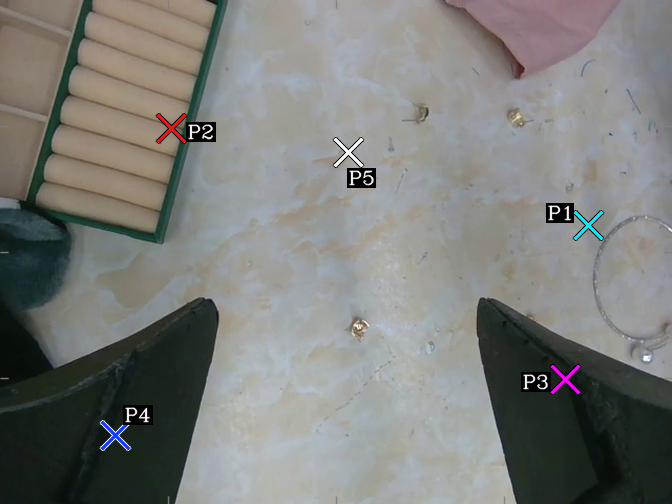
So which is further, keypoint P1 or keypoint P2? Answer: Keypoint P1.
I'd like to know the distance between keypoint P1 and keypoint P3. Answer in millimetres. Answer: 321 millimetres.
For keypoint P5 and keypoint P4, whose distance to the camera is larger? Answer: Keypoint P5.
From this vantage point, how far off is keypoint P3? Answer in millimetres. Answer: 87 millimetres.
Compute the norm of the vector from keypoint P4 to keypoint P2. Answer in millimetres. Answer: 212 millimetres.
